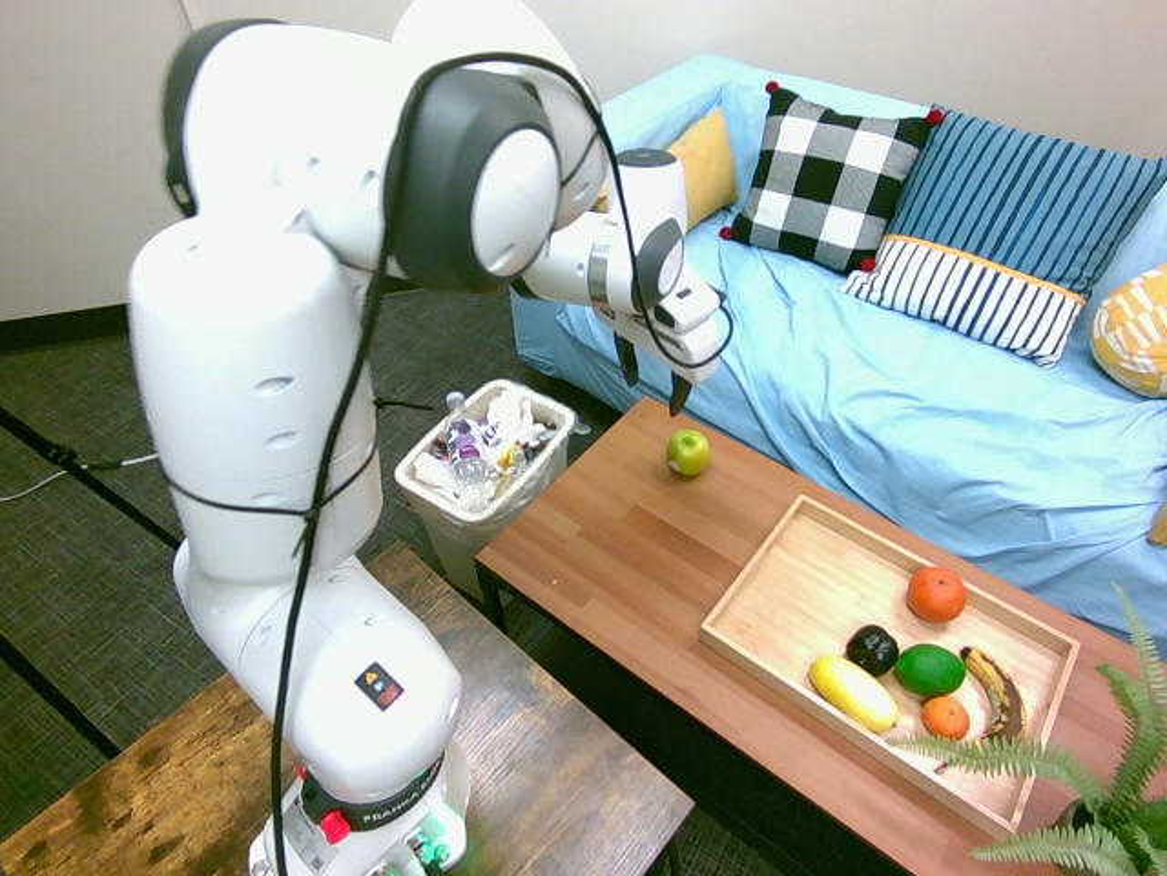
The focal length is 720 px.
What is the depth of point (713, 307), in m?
0.83
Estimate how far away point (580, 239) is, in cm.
73.1
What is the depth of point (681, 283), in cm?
83.7
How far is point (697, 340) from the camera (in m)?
0.84
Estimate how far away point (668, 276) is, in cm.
74.8
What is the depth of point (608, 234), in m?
0.72
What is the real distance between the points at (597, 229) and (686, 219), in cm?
12.3
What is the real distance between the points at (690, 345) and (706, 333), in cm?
2.5
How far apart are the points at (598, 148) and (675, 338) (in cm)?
37.8
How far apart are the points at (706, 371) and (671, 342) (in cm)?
5.5
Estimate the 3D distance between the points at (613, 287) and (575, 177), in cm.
22.7
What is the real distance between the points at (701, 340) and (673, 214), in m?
0.15
